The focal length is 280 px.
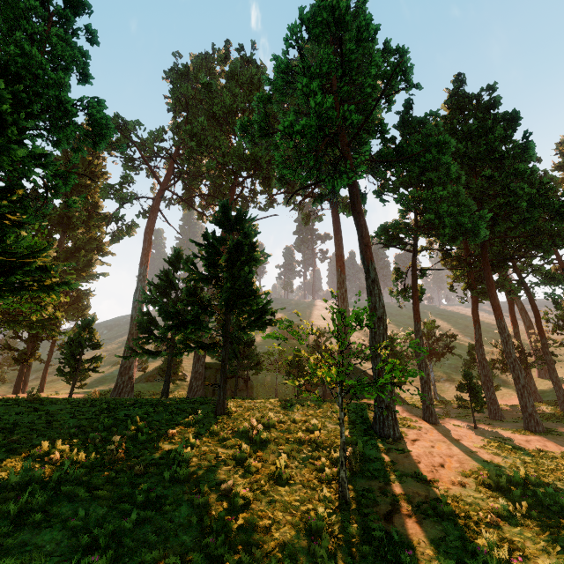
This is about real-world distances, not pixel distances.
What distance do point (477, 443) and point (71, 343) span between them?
2614 centimetres

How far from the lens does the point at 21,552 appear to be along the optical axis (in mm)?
5070

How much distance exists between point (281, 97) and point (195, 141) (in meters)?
15.2

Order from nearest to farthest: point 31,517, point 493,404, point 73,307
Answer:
point 31,517 → point 493,404 → point 73,307

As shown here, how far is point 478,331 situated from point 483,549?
24.0 metres

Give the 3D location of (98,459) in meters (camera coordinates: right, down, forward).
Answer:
(-5.19, 5.02, 7.97)

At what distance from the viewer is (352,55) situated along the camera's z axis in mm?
17109

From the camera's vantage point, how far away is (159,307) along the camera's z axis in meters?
12.3

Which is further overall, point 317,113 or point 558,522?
point 317,113

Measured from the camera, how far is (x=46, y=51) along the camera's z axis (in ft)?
55.5

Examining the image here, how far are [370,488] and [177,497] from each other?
5.41m

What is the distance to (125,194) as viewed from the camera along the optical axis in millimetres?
33719

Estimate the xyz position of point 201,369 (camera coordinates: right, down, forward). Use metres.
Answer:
(-7.93, 8.63, 27.75)

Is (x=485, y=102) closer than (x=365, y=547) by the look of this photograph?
No

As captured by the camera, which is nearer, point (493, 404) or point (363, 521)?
point (363, 521)

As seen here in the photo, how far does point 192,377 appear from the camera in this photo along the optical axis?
89.6 ft

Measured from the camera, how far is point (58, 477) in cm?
725

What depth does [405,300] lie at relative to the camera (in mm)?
21984

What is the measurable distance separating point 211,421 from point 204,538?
677 cm

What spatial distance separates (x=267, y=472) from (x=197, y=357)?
2102 centimetres

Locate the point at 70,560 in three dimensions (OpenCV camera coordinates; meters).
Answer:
(-3.83, 5.03, 5.10)

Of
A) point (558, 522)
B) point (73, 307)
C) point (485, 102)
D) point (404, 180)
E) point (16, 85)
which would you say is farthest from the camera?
point (73, 307)

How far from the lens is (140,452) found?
29.3ft
